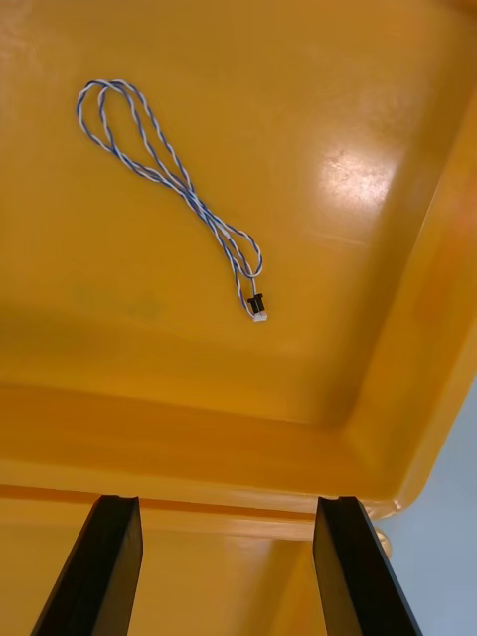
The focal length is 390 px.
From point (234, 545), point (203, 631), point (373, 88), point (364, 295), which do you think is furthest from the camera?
point (203, 631)

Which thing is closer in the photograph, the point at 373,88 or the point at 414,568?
the point at 373,88

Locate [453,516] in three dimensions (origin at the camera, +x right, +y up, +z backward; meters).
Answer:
(0.197, -0.175, -0.342)

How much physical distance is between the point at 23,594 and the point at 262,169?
1.173 ft

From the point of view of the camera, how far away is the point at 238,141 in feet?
0.711

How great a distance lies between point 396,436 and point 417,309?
0.081m

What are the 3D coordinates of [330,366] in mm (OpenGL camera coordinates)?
(70, -34, -273)

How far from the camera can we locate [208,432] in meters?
0.252

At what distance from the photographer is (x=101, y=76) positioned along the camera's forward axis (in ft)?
0.649

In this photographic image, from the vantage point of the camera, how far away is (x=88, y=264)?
0.747 ft

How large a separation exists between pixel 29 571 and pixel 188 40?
372mm

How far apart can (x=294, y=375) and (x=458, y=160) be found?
167 millimetres

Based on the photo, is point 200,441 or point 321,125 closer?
point 321,125

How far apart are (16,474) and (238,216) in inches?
7.12

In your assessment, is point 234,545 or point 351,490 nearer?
point 351,490

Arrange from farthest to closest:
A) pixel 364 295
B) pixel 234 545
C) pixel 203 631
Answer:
pixel 203 631, pixel 234 545, pixel 364 295

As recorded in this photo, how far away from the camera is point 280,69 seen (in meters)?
0.208

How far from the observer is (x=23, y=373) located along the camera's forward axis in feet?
0.802

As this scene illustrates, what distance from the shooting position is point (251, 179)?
224mm

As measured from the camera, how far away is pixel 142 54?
0.197 meters

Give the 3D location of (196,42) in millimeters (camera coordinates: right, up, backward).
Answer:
(-17, 141, -198)

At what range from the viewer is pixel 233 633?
0.351m

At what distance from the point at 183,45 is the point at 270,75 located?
0.156ft
